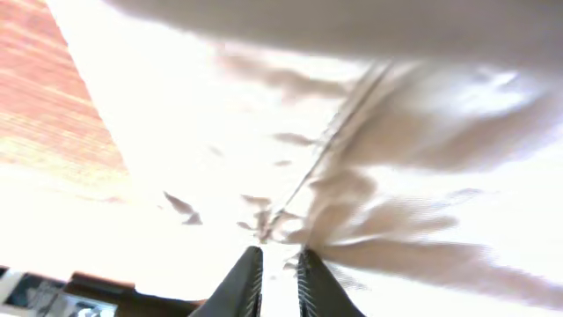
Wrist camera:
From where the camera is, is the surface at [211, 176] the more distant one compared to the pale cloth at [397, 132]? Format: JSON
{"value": true}
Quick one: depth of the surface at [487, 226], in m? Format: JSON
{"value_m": 0.098}
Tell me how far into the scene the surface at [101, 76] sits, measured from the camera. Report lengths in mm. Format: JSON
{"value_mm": 82}
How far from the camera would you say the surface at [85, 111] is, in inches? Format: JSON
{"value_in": 3.7}
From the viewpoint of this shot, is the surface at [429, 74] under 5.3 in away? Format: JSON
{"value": true}
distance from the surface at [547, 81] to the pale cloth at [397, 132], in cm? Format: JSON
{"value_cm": 3.2}
